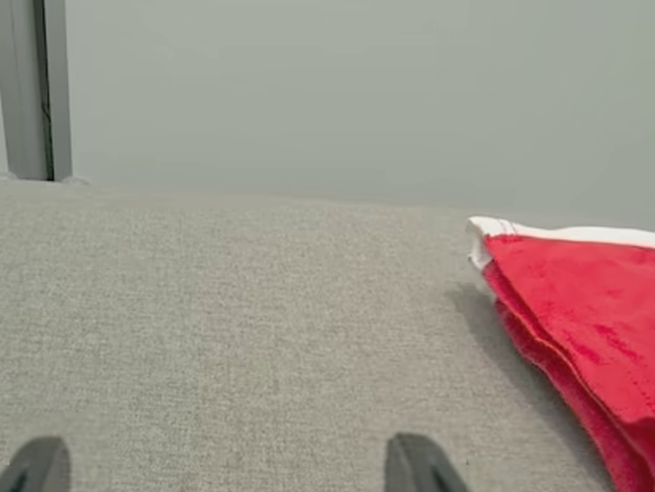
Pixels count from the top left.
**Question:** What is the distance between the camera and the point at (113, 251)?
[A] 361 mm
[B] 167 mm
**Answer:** [A]

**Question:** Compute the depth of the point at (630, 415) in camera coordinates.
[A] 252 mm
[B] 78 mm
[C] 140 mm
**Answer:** [A]

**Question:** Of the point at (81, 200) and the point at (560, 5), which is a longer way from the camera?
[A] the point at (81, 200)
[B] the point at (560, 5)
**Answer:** [B]

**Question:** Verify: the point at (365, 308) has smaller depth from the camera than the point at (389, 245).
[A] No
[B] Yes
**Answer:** [B]

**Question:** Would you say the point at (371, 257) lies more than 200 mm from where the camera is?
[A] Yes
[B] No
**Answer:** [A]

